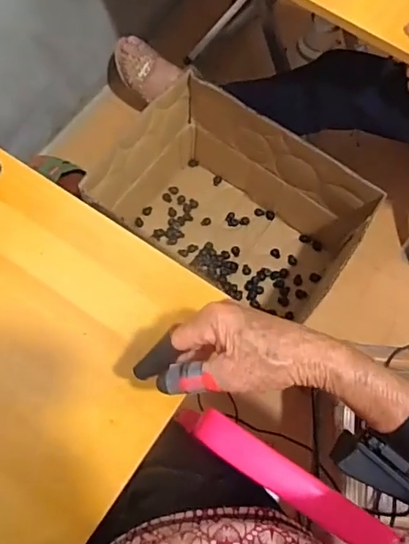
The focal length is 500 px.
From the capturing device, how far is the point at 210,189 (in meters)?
1.120

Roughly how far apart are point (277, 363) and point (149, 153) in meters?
0.685

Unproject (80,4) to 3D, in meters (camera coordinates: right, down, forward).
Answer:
(-0.237, -0.514, 0.985)

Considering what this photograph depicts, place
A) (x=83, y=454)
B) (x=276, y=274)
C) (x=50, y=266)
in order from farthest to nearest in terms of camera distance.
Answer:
1. (x=276, y=274)
2. (x=50, y=266)
3. (x=83, y=454)

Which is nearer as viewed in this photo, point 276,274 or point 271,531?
point 271,531

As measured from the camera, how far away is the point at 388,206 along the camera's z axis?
44.71 inches

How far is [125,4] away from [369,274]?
79.4 cm

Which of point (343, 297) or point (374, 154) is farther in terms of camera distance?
point (374, 154)

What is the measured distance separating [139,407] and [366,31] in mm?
560

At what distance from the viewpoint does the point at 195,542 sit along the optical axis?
34.0 cm

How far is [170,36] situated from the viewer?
1319mm

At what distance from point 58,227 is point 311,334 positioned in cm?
29.3

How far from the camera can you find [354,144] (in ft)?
3.904

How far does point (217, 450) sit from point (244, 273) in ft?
1.960

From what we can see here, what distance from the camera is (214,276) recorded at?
1.029 m

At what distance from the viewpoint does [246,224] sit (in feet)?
3.574

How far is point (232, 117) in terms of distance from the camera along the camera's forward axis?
903 millimetres

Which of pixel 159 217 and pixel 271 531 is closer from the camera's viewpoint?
pixel 271 531

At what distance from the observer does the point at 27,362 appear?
47.2 cm

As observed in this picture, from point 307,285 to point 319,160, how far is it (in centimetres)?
28.5

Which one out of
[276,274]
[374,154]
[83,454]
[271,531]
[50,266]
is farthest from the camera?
[374,154]

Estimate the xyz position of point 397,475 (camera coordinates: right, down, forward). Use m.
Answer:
(0.148, 0.156, 0.375)

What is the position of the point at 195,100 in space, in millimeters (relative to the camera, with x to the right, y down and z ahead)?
(-15, -318, 936)
